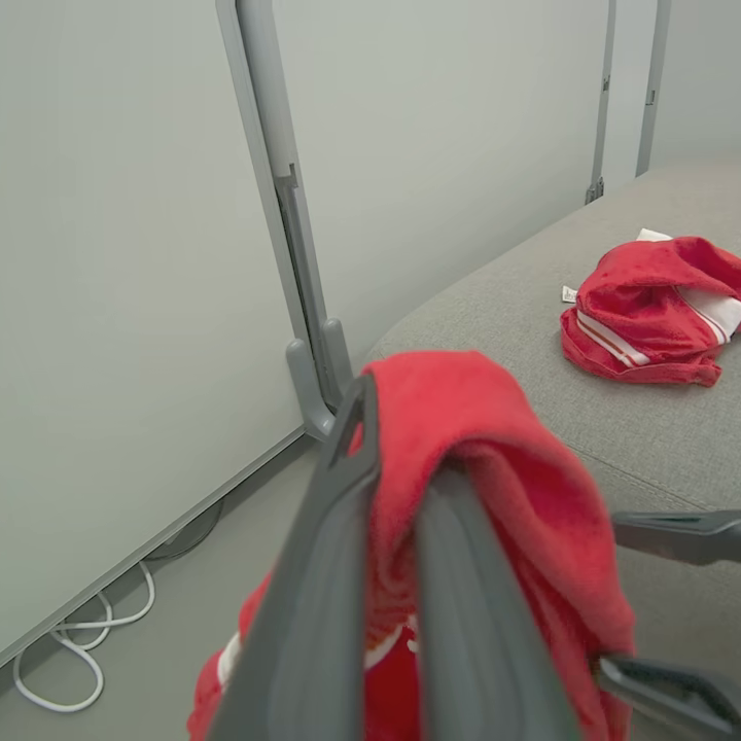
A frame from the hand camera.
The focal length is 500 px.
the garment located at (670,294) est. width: 12cm
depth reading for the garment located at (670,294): 43cm
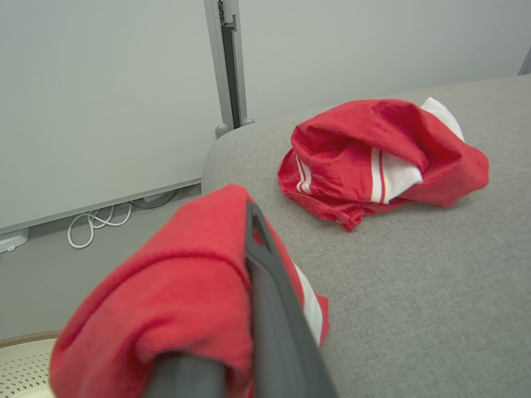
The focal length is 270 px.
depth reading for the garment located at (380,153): 26cm
